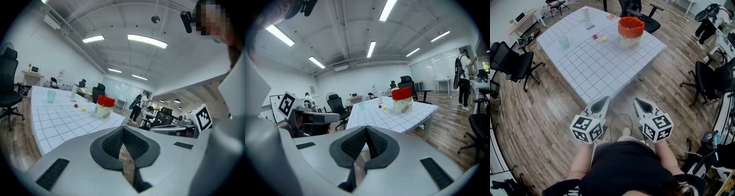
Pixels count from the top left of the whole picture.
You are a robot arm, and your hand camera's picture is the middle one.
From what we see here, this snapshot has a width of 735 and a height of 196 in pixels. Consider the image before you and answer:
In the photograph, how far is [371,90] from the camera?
4.317 meters

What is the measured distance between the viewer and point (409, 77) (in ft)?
4.216

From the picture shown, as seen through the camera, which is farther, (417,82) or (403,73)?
(403,73)

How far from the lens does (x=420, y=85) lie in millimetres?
3817

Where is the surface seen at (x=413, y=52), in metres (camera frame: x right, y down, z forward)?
(3.152, -3.056, 2.712)

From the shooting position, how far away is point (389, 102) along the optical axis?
0.879 m

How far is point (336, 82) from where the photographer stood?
3.922 metres

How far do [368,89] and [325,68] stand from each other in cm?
335.0

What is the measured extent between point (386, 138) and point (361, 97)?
4.152 meters

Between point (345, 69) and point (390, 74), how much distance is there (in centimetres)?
361.8

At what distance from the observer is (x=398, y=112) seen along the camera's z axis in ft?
1.593

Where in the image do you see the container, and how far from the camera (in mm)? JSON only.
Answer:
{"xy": [401, 99], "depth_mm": 436}

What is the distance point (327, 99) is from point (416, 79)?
24.716ft

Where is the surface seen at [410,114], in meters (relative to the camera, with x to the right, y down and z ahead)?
(0.351, 0.143, 0.396)

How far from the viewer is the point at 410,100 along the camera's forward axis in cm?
43.0

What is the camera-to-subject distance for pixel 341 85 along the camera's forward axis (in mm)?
3990

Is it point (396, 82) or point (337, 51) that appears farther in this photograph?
point (396, 82)

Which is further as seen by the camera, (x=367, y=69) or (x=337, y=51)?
(x=367, y=69)
